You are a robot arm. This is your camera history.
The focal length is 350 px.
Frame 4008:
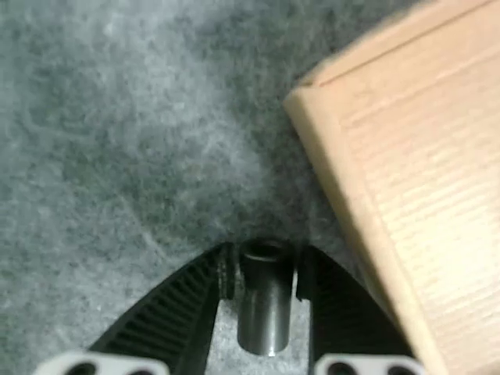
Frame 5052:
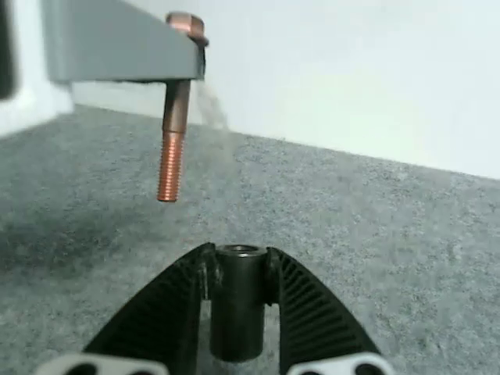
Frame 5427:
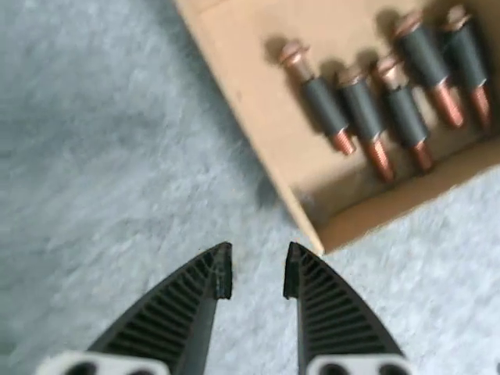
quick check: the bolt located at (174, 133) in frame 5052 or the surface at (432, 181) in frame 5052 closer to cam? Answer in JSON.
{"value": "bolt located at (174, 133) in frame 5052"}
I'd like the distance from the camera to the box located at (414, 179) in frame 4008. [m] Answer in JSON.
{"value_m": 0.114}
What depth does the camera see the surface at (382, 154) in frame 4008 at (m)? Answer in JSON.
{"value_m": 0.112}
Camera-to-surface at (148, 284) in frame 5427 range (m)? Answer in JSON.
{"value_m": 0.227}
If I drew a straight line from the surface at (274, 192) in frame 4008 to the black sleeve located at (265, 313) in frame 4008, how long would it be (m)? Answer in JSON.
{"value_m": 0.038}
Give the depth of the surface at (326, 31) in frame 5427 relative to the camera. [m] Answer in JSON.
{"value_m": 0.210}
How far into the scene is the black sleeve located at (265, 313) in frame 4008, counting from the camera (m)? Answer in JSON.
{"value_m": 0.105}
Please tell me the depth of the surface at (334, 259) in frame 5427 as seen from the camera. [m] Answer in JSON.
{"value_m": 0.228}
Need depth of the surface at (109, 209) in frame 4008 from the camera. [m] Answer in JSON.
{"value_m": 0.119}
